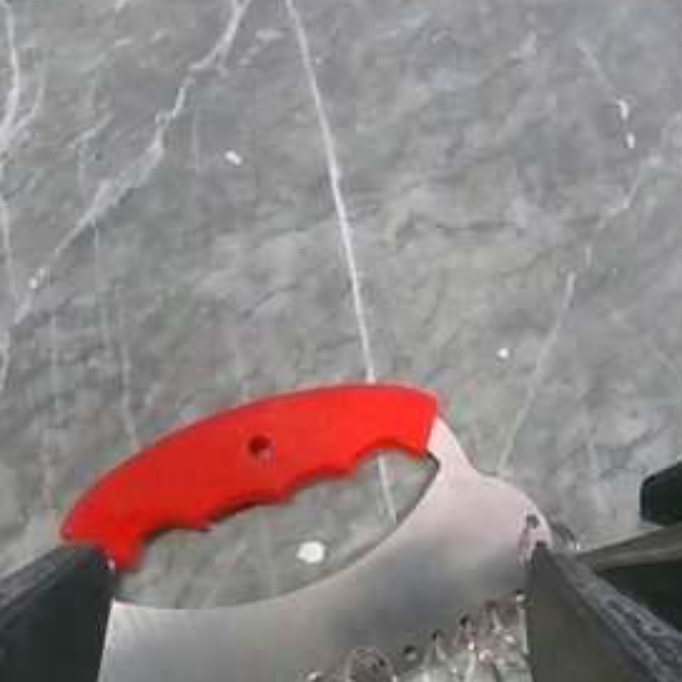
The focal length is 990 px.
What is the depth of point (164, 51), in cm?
32.1
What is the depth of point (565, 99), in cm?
37.5
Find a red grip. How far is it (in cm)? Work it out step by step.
Pixel: (246, 455)
Edges: (64, 531), (427, 394)
Apparent size = √((427 − 64)² + (531 − 394)²) = 388 px
Physical size ≈ 11.5 cm
Distance = focal length × physical size / apparent size = 990 × 11.5 / 388 = 29.3 cm
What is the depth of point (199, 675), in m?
0.255
